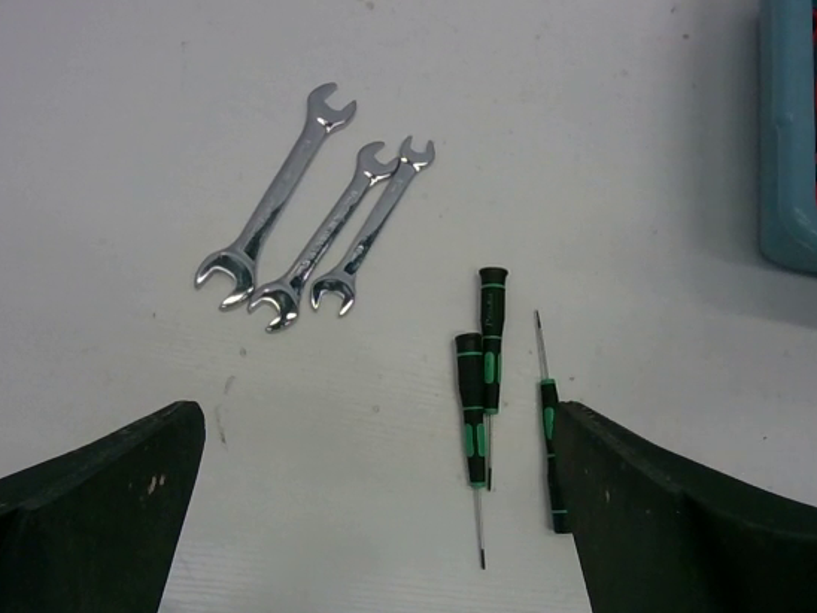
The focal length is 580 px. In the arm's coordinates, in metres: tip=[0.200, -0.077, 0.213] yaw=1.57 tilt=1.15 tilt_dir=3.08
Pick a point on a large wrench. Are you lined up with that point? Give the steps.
Large wrench: at (284, 291)
Where the gripper would land if lowered vertically: (346, 469)
Gap right in the image ≈ -0.043 m
Gap up in the image ≈ 0.113 m
Image right, in the arm's axes = (cos(yaw), sin(yaw)) = (cos(1.57), sin(1.57)) = (0.001, 1.000)
Image up, in the arm's axes = (-sin(yaw), cos(yaw)) = (-1.000, 0.001)
Move = gap right · image right + gap up · image up = -0.043 · (0.001, 1.000) + 0.113 · (-1.000, 0.001) = (-0.113, -0.043) m
Goal = tip + move = (0.200, -0.077) + (-0.113, -0.043) = (0.087, -0.120) m
Length of the move = √((-0.113)² + (-0.043)²) = 0.121 m
Lined up (within 0.02 m)? 0.121 ≥ 0.02, so no
